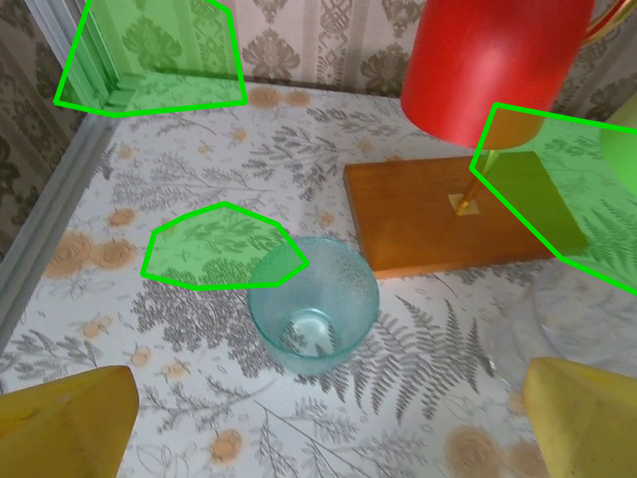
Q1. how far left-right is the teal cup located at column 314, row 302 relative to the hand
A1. Something like 0.3 in to the left.

